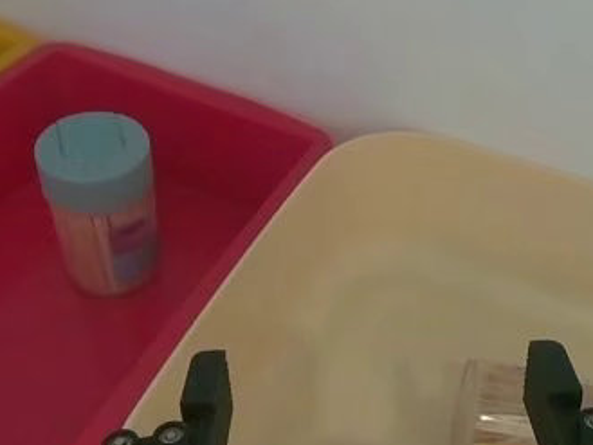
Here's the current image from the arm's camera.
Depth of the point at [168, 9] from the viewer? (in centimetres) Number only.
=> 37.6
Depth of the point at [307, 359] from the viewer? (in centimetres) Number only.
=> 33.9
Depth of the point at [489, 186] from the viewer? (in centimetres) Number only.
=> 34.6
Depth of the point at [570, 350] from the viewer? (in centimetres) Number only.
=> 34.9
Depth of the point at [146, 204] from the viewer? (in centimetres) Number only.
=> 32.9
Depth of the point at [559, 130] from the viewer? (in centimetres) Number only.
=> 32.5
